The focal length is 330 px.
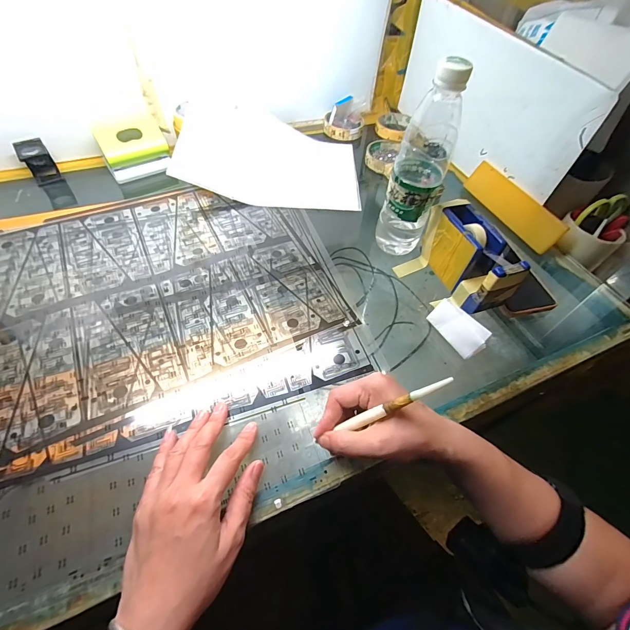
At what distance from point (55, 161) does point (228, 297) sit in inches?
17.45

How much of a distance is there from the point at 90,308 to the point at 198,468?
9.97 inches

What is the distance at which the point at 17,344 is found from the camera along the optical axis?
14.35 inches

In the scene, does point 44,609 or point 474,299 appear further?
point 474,299

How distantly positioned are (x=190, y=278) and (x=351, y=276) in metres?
0.35

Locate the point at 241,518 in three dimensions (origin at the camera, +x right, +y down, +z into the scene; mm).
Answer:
(-59, 162, 262)

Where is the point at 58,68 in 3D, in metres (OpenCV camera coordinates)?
(-0.404, -0.389, 0.519)

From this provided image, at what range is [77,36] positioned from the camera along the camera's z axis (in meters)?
0.51

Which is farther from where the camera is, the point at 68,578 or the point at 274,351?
the point at 274,351

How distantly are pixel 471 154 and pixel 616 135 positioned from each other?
20.0 cm

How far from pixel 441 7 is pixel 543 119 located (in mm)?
296

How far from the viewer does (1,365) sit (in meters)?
0.35

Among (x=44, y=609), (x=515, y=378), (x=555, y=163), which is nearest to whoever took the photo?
(x=44, y=609)

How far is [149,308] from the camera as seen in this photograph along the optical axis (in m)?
0.40

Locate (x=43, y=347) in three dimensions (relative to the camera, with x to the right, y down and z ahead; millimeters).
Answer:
(-299, 36, 363)

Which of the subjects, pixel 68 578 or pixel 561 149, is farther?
pixel 561 149

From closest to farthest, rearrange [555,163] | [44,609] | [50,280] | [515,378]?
[44,609]
[515,378]
[50,280]
[555,163]

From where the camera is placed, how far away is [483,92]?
547 millimetres

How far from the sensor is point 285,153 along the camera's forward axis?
60.9 centimetres

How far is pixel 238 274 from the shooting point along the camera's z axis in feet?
1.45

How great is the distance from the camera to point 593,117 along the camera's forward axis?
41.3 cm

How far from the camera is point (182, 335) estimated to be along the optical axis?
38.0 centimetres

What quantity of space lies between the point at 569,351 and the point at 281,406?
36.1 cm
